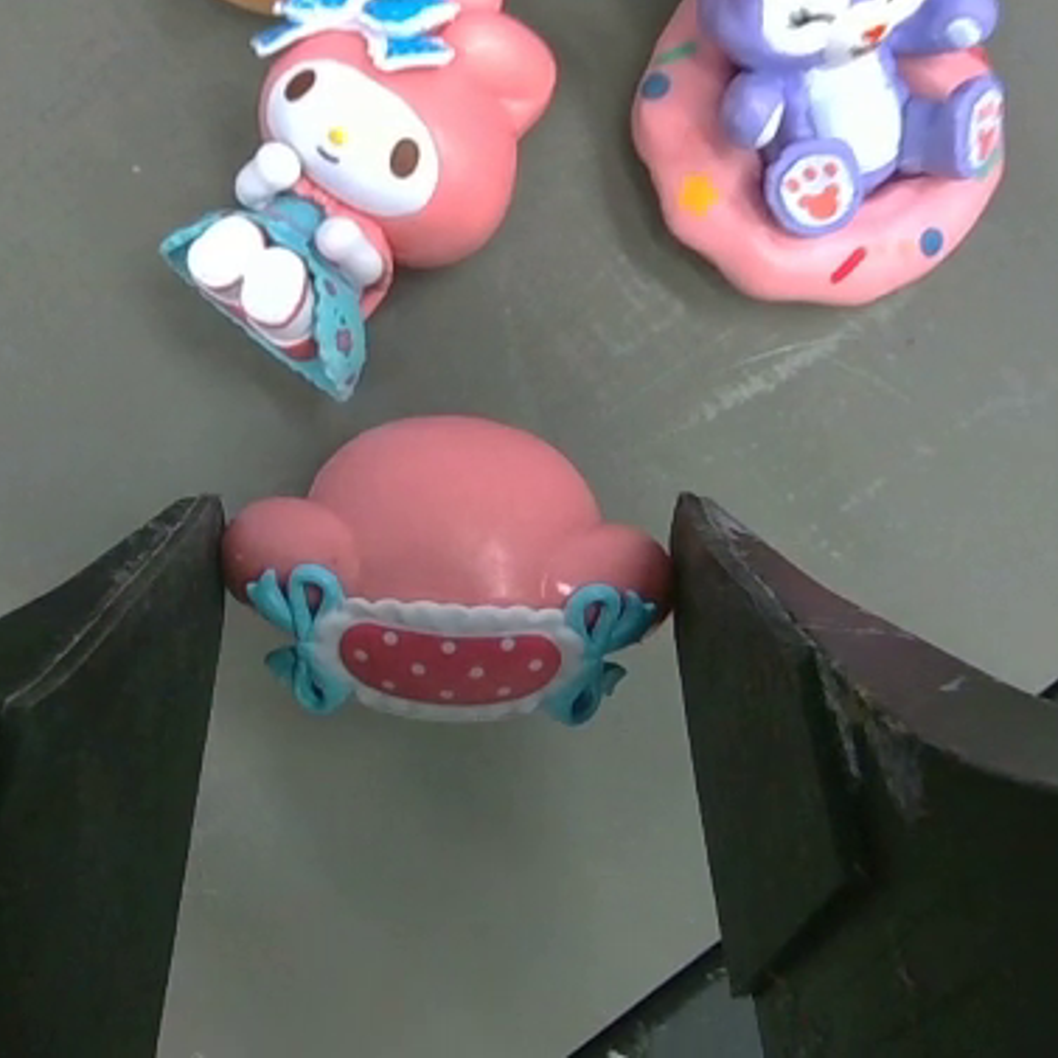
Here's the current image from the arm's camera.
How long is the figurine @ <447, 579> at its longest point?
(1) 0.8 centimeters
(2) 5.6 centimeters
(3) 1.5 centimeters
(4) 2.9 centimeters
2
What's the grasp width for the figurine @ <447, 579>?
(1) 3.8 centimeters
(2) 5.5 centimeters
1
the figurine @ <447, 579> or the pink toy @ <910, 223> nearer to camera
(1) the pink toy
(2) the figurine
2
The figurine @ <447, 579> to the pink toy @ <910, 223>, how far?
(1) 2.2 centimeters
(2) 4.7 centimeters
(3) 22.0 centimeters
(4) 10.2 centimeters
4
